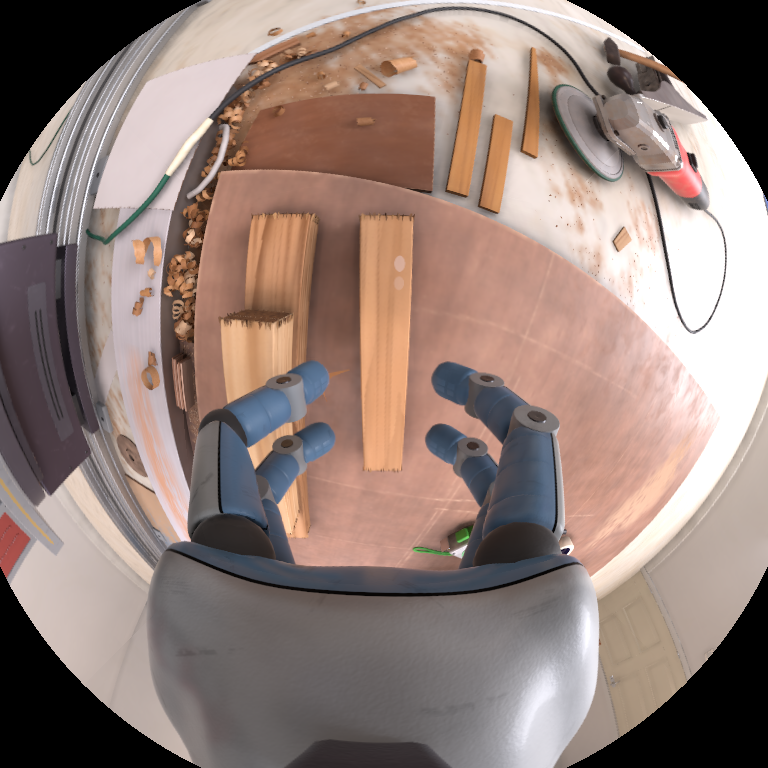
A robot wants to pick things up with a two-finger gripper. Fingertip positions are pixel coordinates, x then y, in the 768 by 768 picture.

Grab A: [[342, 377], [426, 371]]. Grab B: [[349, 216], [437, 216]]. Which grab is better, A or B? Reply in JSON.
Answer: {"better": "A", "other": "off_balance"}

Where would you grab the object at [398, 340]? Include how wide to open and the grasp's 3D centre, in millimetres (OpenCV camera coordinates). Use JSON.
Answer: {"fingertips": [[349, 355], [419, 356]], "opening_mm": 56, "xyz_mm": [0, -23, 204]}

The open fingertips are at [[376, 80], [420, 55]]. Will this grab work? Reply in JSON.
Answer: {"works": true}

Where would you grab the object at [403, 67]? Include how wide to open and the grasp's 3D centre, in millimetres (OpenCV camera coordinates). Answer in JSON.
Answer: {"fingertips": [[377, 82], [432, 61]], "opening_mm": 66, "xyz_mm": [20, -292, 105]}

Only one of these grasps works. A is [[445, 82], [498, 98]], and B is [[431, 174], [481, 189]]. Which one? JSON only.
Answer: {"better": "A", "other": "off_balance"}

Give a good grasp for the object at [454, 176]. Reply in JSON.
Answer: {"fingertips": [[451, 95], [490, 110]]}

